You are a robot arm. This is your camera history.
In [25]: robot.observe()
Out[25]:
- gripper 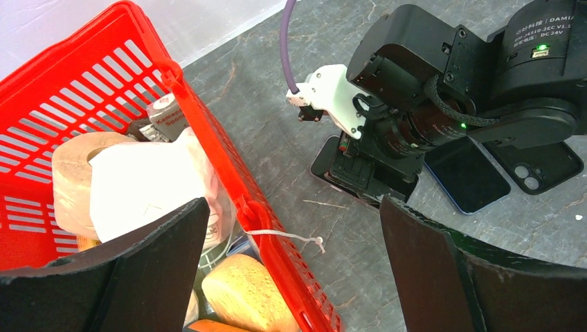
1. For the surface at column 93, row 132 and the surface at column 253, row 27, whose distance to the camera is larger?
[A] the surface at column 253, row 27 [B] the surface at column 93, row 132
[A] the surface at column 253, row 27
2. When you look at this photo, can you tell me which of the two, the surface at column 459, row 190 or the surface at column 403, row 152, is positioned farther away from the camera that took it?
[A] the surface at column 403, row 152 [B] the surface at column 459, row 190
[B] the surface at column 459, row 190
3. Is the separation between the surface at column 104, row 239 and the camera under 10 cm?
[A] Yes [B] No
[B] No
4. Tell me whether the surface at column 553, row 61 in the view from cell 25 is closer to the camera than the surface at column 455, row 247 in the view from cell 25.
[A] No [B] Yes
[A] No
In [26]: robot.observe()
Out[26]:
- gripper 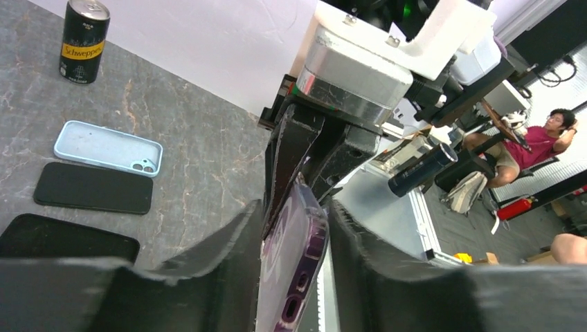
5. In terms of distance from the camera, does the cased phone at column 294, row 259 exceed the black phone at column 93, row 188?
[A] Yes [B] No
[B] No
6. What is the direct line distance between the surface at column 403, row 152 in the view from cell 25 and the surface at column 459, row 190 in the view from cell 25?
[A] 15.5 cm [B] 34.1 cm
[A] 15.5 cm
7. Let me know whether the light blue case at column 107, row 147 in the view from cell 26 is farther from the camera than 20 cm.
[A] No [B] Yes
[B] Yes
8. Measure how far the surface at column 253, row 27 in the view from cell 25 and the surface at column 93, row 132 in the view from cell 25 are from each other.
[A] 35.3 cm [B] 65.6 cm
[A] 35.3 cm
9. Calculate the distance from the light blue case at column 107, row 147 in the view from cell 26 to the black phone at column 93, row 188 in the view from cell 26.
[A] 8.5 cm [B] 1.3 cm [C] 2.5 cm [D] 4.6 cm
[A] 8.5 cm
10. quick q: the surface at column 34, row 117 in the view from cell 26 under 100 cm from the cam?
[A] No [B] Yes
[B] Yes
